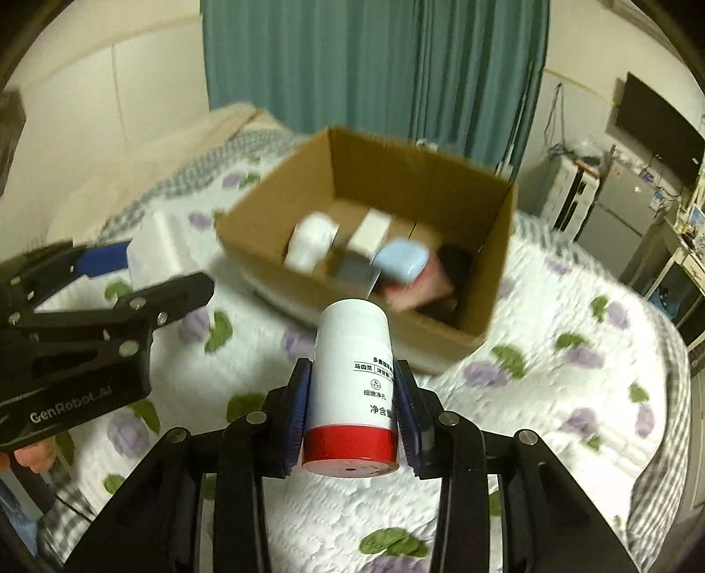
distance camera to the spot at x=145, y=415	17.5 cm
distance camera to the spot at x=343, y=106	127.5 cm
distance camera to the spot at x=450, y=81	145.0 cm
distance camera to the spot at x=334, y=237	29.3 cm
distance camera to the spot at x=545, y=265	29.5 cm
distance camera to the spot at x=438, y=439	7.1 cm
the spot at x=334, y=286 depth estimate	17.3 cm
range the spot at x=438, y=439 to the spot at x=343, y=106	164.3 cm
